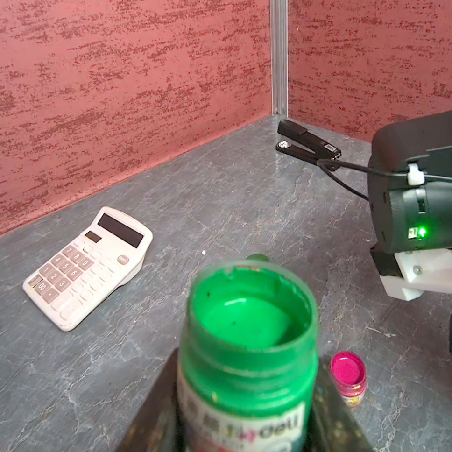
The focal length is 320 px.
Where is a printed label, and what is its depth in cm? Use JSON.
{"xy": [228, 440], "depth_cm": 6.2}
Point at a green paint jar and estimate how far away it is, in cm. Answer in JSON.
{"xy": [246, 374], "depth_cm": 5.8}
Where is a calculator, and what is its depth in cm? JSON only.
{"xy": [100, 261], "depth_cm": 41.7}
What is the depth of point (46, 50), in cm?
51.1
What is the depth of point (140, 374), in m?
0.316
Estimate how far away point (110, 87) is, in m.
0.594
